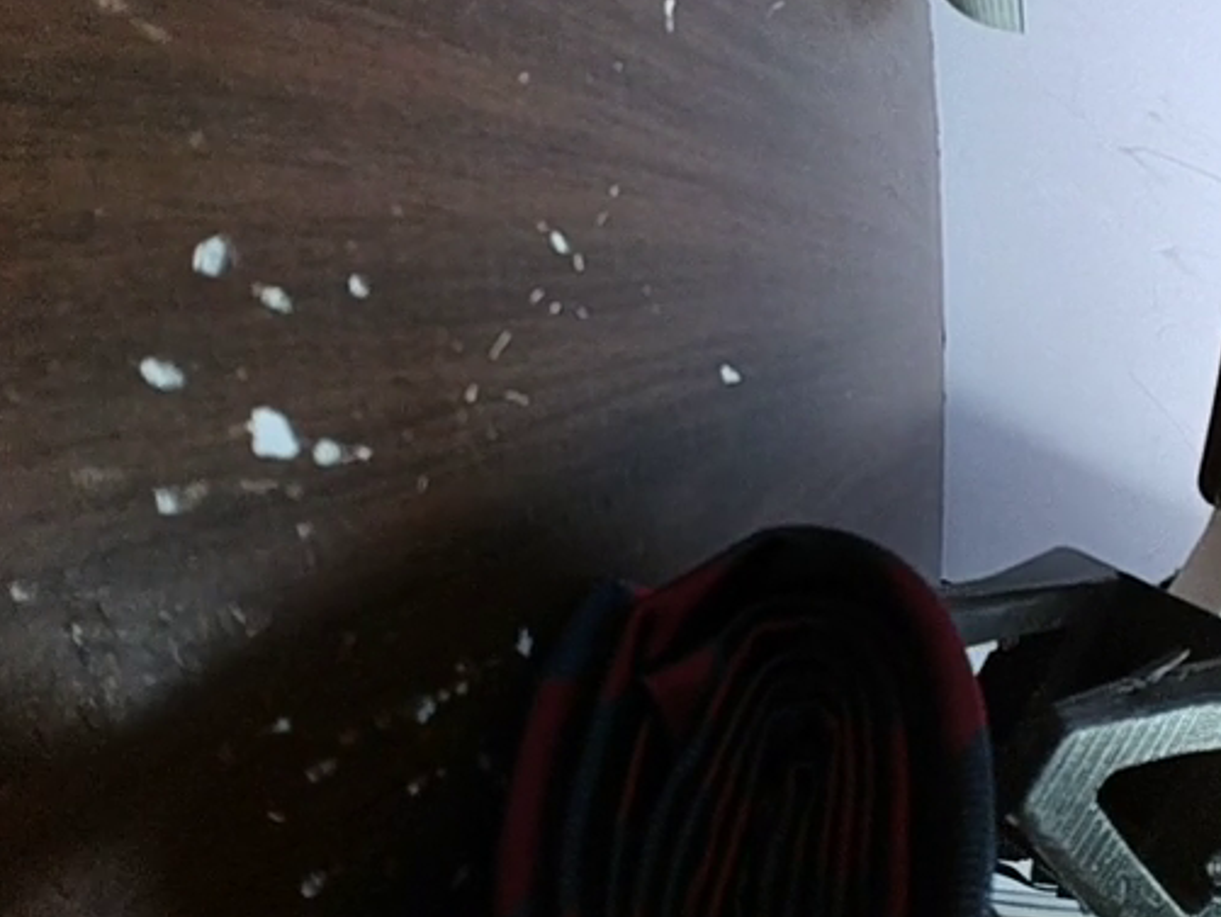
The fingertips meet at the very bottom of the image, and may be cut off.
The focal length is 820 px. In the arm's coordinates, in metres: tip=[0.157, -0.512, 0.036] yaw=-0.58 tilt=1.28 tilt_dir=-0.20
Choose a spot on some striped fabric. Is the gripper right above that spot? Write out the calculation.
Striped fabric: pixel (747, 835)
Where the gripper would land: (557, 854)
Gap right in the picture ≈ -0.009 m, after correcting for the viewing angle (in raw pixels, the point is right of the landing spot)
Gap up in the picture ≈ 0.014 m
Picture right, in the arm's axes = (cos(yaw), sin(yaw)) = (cos(-0.58), sin(-0.58)) = (0.836, -0.548)
Picture up, in the arm's axes = (-sin(yaw), cos(yaw)) = (0.548, 0.836)
Move = gap right × picture right + gap up × picture up = -0.009 × (0.836, -0.548) + 0.014 × (0.548, 0.836) = (0.000, 0.017) m
New position = tip + move = (0.157, -0.512) + (0.000, 0.017) = (0.157, -0.495) m
Distance to move = √(0.000² + 0.017²) = 0.017 m
Lined up (within 0.02 m)? 0.017 < 0.02, so yes
